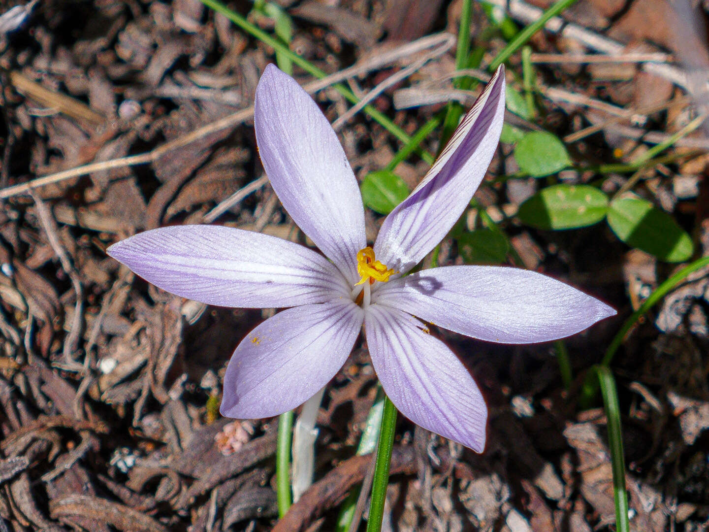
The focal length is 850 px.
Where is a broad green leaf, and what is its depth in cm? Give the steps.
Pixel: (564, 207)
Opposite edges: (517, 213), (607, 202)
Span in the image = √((607 - 517)² + (213 - 202)²) = 91 px
True span ≈ 1.4 cm
Distance from the camera = focal length × true span / span in the image = 850 × 1.4 / 91 = 13.1 cm
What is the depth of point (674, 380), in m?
0.130
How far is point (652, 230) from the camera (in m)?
0.125
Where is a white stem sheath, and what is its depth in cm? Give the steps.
Pixel: (305, 446)
Opposite edges: (296, 501), (323, 387)
Span in the image = √((323 - 296)² + (501 - 387)²) = 117 px
True span ≈ 1.6 cm
Distance from the camera = focal length × true span / span in the image = 850 × 1.6 / 117 = 11.6 cm
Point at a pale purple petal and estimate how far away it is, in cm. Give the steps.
Pixel: (230, 266)
Opposite edges: (109, 249), (344, 283)
Span in the image = √((344 - 109)² + (283 - 249)²) = 237 px
True span ≈ 2.9 cm
Distance from the camera = focal length × true span / span in the image = 850 × 2.9 / 237 = 10.4 cm
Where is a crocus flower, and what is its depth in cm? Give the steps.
Pixel: (360, 274)
Opposite edges: (112, 245), (612, 313)
Span in the image = √((612 - 112)² + (313 - 245)²) = 505 px
True span ≈ 6.1 cm
Distance from the camera = focal length × true span / span in the image = 850 × 6.1 / 505 = 10.3 cm
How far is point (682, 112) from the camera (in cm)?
14.5
